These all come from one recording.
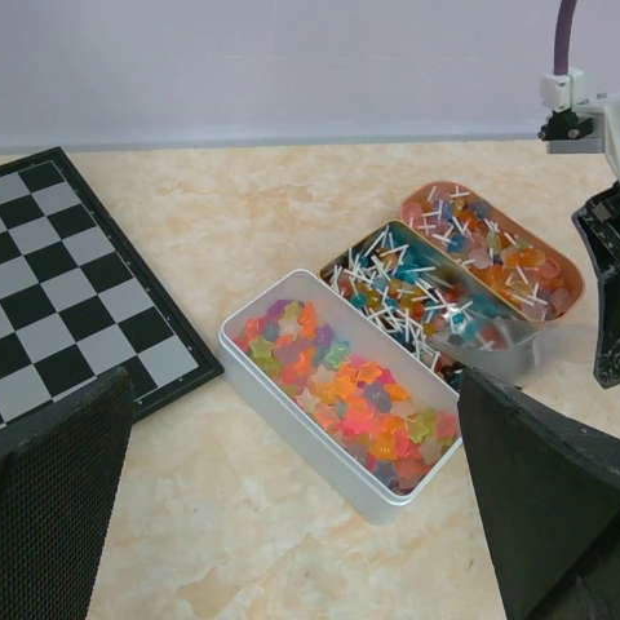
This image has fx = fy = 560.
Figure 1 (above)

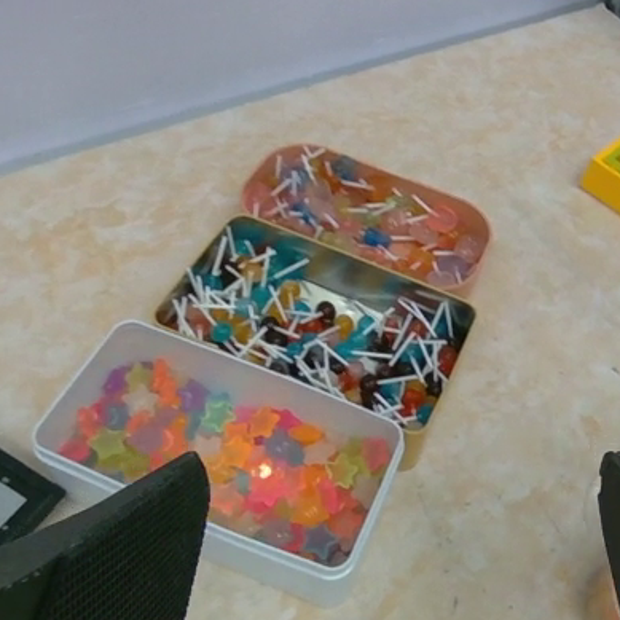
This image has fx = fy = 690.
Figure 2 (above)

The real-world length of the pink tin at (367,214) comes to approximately 7 inches.
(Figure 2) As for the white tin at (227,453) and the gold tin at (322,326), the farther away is the gold tin.
